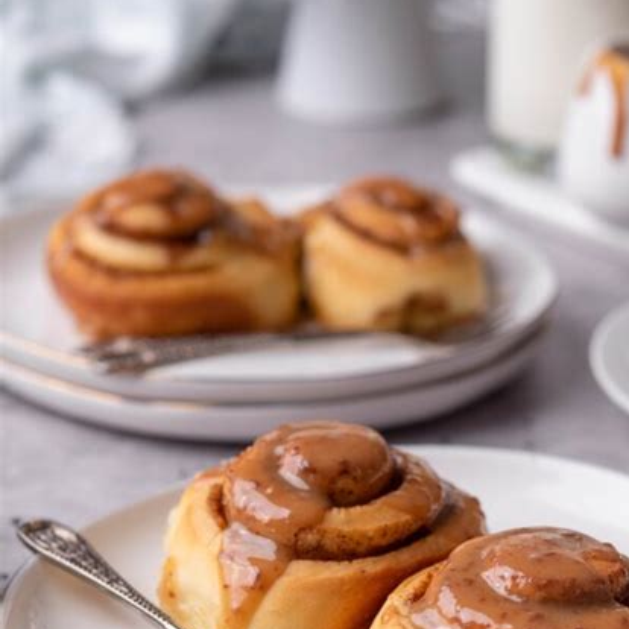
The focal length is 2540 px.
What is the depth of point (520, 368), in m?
0.91
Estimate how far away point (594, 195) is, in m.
1.04
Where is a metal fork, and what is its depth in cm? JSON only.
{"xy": [239, 344], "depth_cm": 89.6}
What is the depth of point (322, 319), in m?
0.93
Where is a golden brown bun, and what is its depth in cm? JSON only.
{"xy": [304, 547], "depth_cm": 71.3}
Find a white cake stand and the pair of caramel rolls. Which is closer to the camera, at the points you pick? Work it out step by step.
White cake stand: pixel (344, 22), depth ≈ 124.0 cm
Pair of caramel rolls: pixel (260, 262), depth ≈ 91.6 cm
Depths: 91.6 < 124.0
Closer to the camera: pair of caramel rolls
